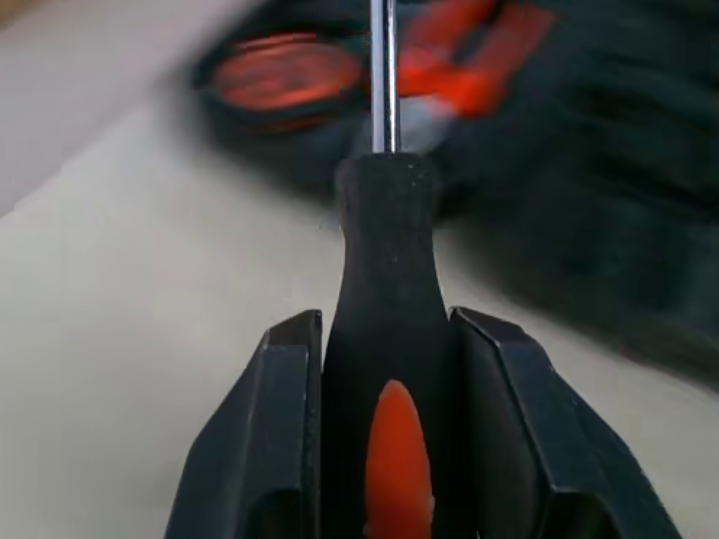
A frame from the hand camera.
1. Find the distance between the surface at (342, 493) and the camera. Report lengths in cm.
7.1 cm
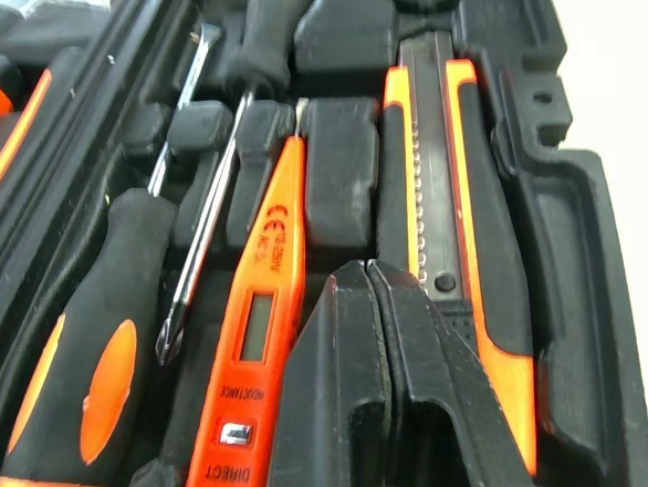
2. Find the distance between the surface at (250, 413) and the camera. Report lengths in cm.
9.0 cm
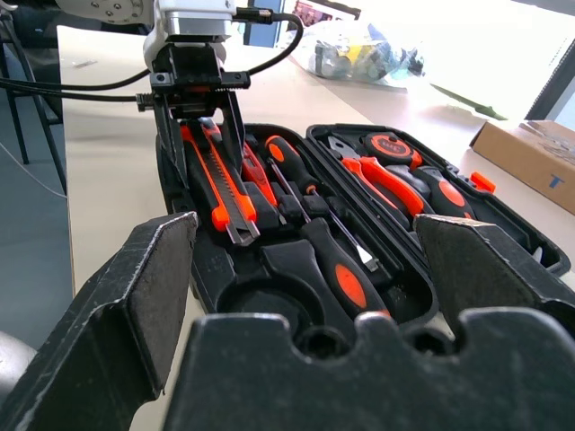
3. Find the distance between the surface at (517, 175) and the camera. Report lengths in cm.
49.1 cm
